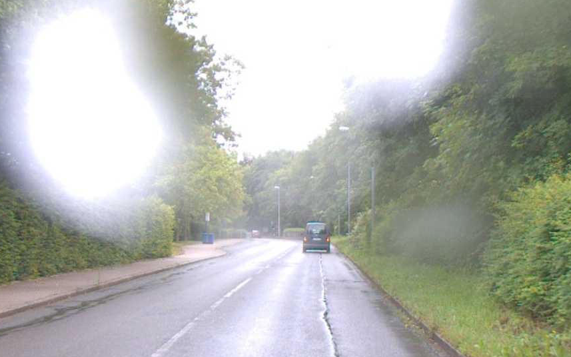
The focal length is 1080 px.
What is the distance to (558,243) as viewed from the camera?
38.6ft

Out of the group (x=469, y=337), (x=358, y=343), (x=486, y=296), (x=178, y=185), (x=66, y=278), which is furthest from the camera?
(x=178, y=185)

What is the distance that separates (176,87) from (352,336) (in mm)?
26024

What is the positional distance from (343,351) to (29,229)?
1700cm

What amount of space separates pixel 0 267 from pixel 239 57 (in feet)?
58.1

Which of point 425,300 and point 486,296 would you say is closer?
point 486,296

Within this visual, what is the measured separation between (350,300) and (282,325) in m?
5.76

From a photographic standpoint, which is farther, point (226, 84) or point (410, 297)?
point (226, 84)

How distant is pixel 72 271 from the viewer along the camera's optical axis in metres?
32.7

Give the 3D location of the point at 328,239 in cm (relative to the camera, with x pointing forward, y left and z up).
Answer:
(6758, -268, -364)

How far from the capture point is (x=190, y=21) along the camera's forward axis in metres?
42.4

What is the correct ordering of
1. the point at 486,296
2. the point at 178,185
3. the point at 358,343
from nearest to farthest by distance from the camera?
the point at 358,343
the point at 486,296
the point at 178,185

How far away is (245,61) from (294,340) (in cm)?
2836

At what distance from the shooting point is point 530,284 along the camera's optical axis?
44.9 feet

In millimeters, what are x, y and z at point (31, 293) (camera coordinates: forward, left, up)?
(23521, 5544, -2391)

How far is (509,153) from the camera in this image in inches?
801

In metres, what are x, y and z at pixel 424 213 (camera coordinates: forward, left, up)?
(30.50, -3.95, -0.94)

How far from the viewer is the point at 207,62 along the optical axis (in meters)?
41.7

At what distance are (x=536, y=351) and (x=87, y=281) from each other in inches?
773

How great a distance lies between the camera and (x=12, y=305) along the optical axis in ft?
67.0

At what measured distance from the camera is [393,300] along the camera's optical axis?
2110 cm

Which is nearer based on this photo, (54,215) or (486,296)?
(486,296)

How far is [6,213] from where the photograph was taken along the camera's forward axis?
26.3 m
